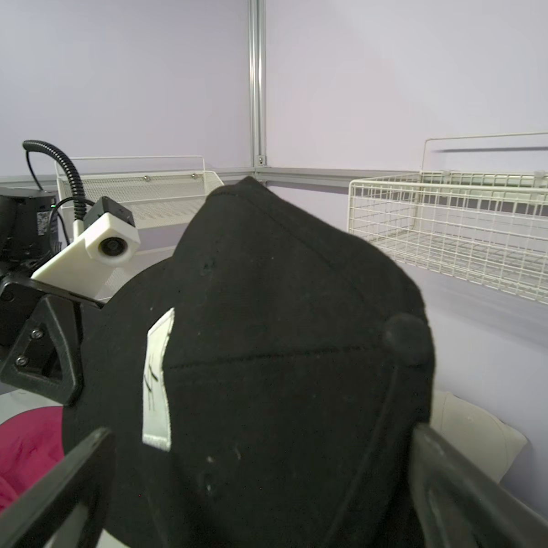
lateral/vertical alignment correction for the black cap
a. right 1 centimeter; down 2 centimeters
b. right 1 centimeter; up 2 centimeters
b.

Distance the end effector must still advance to draw level with the black cap? No need to be exact.
1 centimeter.

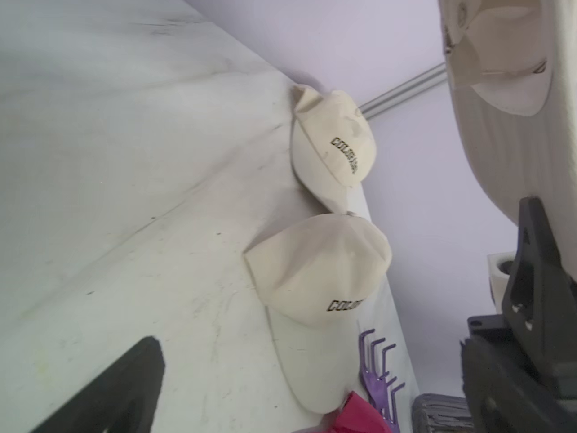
Distance the end effector must still advance to draw level with the cap @ (x=332, y=137)?
a. 41 centimeters
b. 21 centimeters
a.

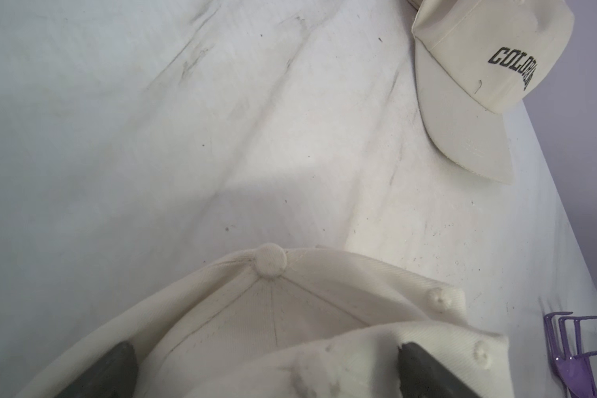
Distance the end effector must still advance to draw level with the cap @ (x=493, y=24)?
a. 14 centimeters
b. 33 centimeters
c. 22 centimeters
d. 51 centimeters
c.

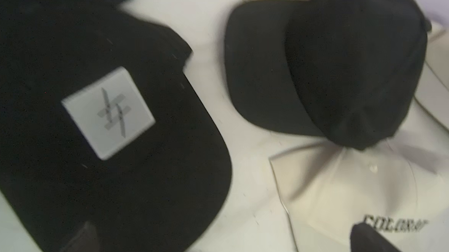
Distance the end effector must still advance to draw level with the black cap @ (x=325, y=59)?
a. 3 centimeters
b. 11 centimeters
c. 6 centimeters
d. 20 centimeters
d.

